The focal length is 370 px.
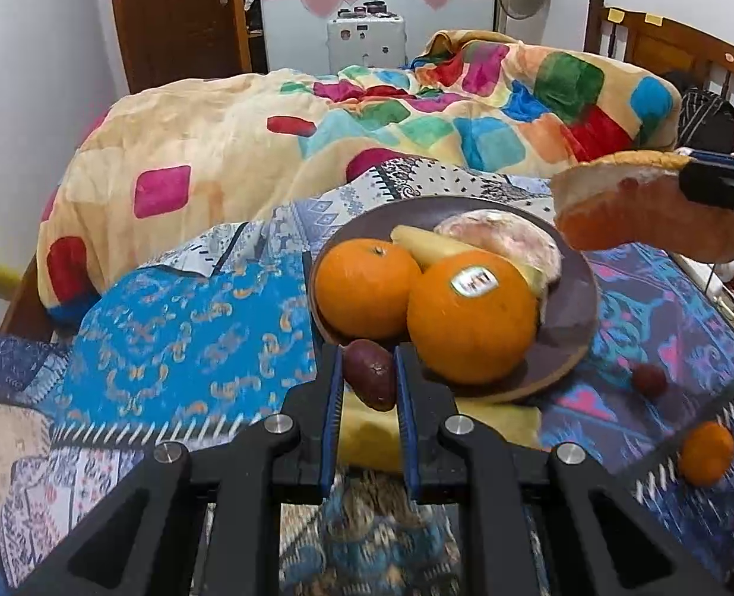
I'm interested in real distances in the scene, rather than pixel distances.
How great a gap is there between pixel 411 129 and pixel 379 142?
0.123m

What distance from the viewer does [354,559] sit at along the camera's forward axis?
0.136 meters

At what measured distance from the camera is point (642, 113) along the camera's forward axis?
443 millimetres

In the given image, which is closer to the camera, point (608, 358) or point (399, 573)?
point (399, 573)

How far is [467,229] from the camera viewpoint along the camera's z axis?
26.9 cm

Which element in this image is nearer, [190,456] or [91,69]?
[190,456]

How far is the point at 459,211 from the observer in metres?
0.297

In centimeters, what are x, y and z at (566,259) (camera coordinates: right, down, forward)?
(14.7, -2.5, 23.9)

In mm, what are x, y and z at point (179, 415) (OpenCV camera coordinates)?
(-111, 73, 191)

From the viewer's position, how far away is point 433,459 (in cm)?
7.3

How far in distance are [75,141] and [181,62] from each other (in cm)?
96.7

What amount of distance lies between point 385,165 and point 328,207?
0.084 m

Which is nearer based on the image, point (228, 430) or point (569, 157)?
point (228, 430)

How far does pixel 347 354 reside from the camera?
123 mm

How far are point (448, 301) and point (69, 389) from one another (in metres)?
0.271

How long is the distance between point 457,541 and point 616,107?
0.685m

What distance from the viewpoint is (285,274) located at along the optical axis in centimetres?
26.6

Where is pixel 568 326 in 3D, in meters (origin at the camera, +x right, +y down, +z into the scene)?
(0.125, 0.020, 0.204)

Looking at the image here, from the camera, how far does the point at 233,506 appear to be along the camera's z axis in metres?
0.056

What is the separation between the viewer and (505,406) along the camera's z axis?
0.157m

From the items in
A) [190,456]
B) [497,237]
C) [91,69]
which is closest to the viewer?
[190,456]

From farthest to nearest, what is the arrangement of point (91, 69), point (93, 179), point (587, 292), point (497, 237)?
point (91, 69) > point (93, 179) > point (497, 237) > point (587, 292)

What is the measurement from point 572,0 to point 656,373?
1.901m
